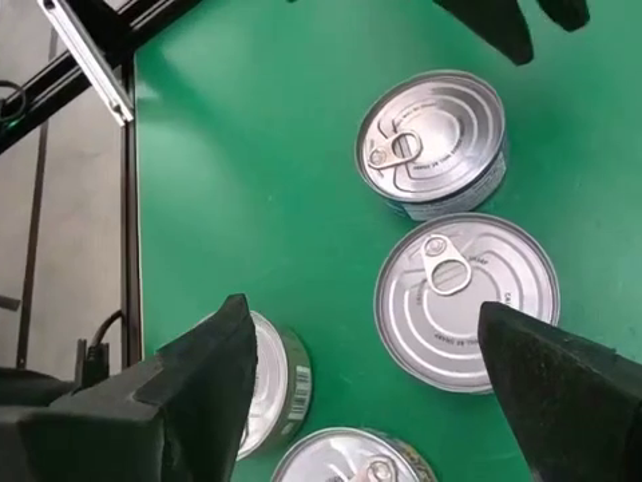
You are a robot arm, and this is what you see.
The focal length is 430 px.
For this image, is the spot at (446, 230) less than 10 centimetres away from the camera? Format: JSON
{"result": false}

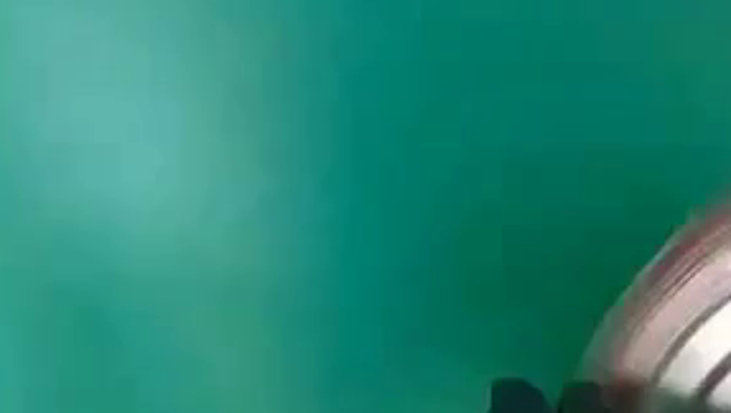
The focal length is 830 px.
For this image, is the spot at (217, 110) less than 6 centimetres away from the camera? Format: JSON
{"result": false}

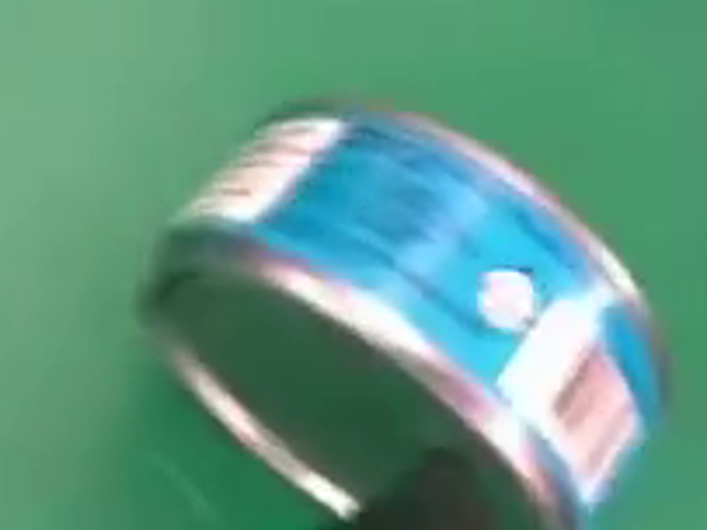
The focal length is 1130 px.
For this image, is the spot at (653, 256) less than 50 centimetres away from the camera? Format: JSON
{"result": true}

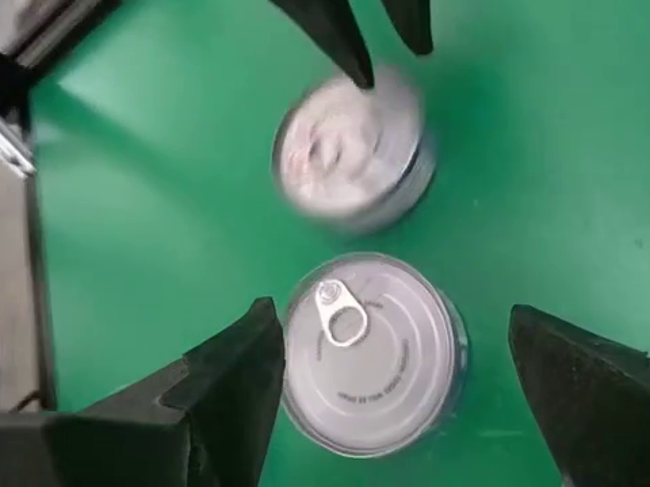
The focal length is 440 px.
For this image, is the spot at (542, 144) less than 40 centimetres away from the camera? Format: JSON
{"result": true}

